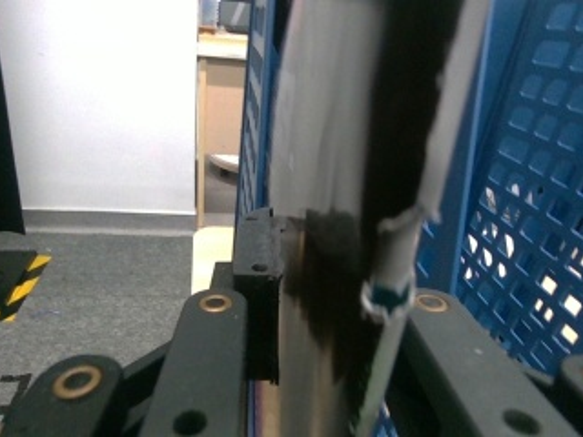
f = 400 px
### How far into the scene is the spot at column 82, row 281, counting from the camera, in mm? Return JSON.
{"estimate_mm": 1260}

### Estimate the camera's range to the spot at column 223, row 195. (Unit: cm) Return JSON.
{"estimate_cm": 188.9}

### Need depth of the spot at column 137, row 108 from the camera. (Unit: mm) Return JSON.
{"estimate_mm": 1354}

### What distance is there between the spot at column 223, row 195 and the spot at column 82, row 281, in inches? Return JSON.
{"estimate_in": 31.2}

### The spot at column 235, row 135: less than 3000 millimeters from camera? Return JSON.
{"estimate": true}

